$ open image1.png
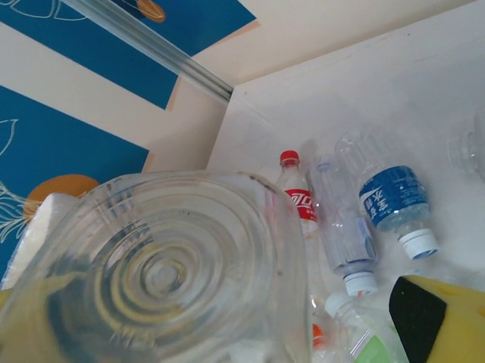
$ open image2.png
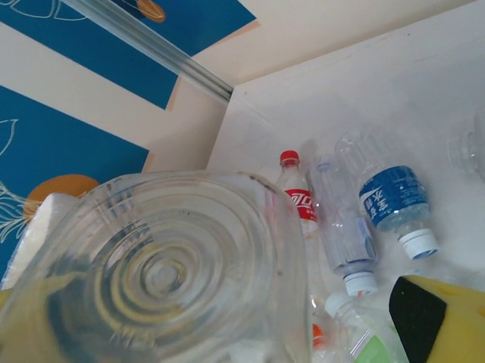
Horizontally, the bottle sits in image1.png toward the right.
